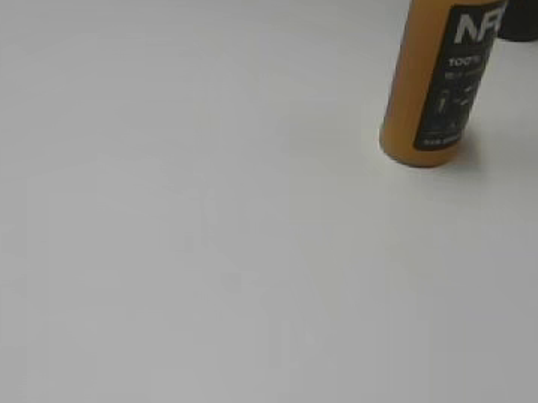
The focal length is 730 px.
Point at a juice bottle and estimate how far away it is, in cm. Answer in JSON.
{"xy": [448, 50], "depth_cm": 43.7}
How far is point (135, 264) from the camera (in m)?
0.456
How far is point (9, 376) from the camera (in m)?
0.405
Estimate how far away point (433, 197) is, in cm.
48.4
